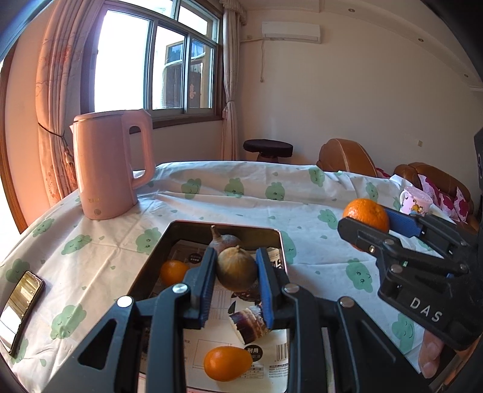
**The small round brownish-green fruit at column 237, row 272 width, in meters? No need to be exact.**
0.03 m

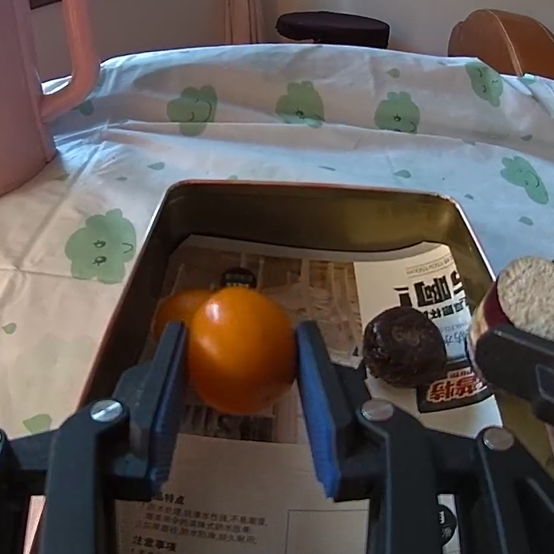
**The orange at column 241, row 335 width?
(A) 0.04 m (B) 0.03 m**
B

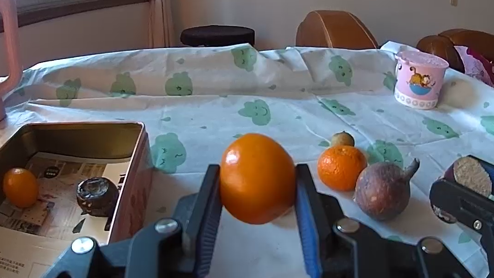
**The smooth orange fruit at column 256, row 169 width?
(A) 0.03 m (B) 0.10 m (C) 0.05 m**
A

